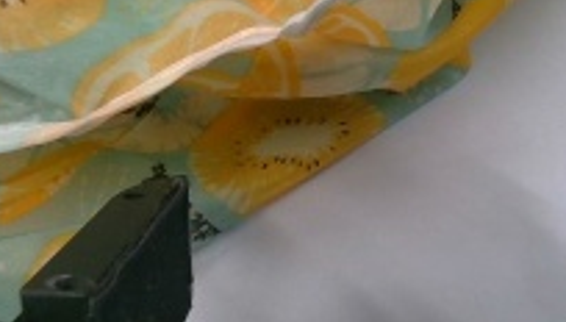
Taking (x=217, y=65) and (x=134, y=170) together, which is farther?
(x=134, y=170)

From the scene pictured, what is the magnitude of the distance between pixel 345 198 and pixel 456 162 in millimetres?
29

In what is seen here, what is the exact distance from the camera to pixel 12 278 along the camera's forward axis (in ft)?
0.381

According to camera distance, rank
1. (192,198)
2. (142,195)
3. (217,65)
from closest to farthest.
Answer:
1. (142,195)
2. (217,65)
3. (192,198)

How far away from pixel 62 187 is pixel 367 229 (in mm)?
67

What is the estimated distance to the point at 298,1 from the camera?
12.1 centimetres

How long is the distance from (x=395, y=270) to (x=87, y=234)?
0.245 feet

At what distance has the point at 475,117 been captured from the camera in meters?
0.150

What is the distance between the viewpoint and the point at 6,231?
0.397ft

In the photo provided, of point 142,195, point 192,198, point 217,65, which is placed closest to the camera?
point 142,195

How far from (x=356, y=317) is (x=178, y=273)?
5.2 centimetres

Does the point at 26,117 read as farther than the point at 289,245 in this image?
No

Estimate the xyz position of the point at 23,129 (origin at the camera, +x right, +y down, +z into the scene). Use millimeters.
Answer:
(-42, -5, 102)

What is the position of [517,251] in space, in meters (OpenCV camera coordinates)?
(0.054, 0.021, 0.133)

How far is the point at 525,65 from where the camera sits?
158 mm

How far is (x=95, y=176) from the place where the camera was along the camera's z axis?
0.134 metres

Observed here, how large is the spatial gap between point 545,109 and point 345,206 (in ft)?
0.195

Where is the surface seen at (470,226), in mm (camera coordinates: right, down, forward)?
(44, 15, 137)

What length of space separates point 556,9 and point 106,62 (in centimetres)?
12.7

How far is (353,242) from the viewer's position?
0.136 meters

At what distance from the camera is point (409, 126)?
15.0cm

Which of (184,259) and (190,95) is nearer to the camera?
(184,259)

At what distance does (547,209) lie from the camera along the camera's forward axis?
0.453ft
